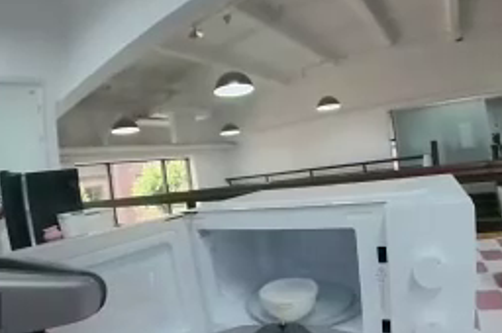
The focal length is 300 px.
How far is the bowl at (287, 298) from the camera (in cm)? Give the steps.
Actual size ≈ 8.7 cm
Opposite edges: (261, 300), (314, 300)
Size in the image = 314 - 261 = 53 px
Depth = focal length · actual size / size in the image = 300 · 8.7 / 53 = 49.2 cm
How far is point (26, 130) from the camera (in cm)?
244.1
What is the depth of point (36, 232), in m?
1.351
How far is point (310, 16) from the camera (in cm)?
417.0
